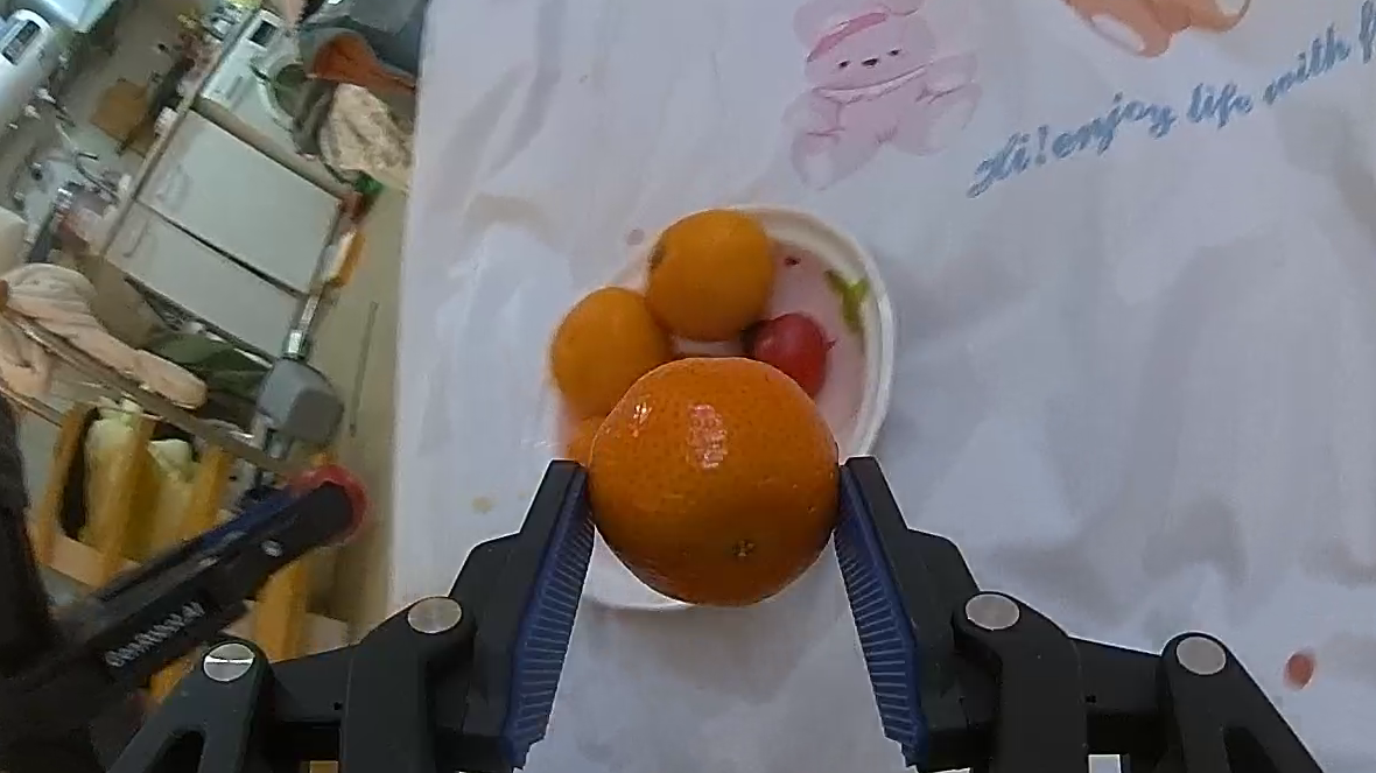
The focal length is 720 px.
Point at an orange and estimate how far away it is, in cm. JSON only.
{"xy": [713, 480], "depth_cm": 10.2}
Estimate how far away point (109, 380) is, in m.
1.037
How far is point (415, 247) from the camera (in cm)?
51.8
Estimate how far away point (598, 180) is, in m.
0.458
